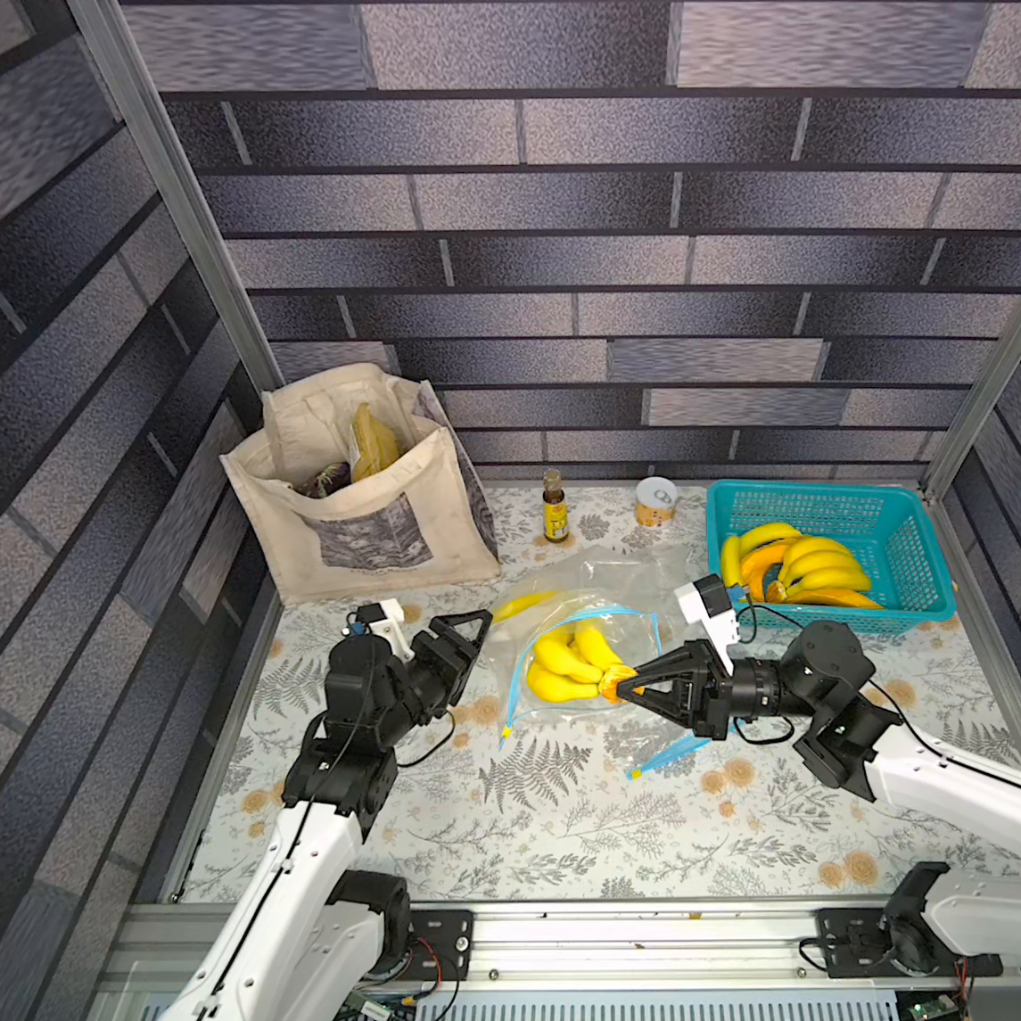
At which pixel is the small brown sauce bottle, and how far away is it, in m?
(555, 499), 1.075 m
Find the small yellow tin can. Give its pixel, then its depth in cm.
(654, 496), 113.7 cm
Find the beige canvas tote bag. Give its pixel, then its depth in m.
(355, 481), 0.851 m
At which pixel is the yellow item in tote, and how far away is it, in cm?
(379, 444), 96.9 cm
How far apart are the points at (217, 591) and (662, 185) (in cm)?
85.5
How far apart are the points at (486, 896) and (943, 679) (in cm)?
72.0
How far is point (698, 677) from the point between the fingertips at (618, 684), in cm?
8.1
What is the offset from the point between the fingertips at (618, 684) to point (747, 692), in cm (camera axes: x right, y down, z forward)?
12.4, 0.4, -1.8
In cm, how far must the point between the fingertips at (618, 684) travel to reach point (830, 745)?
20.6
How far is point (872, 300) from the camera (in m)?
0.994
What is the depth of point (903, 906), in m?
0.660
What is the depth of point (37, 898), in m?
0.646
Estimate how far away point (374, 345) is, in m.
1.042
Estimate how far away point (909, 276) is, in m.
0.962
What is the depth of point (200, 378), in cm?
91.5
